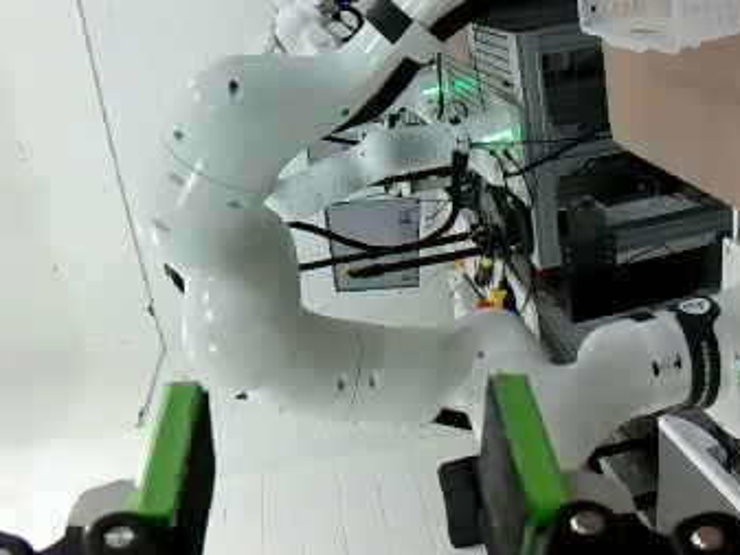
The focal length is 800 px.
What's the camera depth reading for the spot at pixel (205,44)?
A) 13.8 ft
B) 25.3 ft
A)

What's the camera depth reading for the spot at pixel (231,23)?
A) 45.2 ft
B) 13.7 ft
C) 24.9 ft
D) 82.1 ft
B)

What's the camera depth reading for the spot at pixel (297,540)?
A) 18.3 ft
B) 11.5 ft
B)

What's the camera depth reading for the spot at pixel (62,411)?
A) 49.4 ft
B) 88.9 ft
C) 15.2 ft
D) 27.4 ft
C)

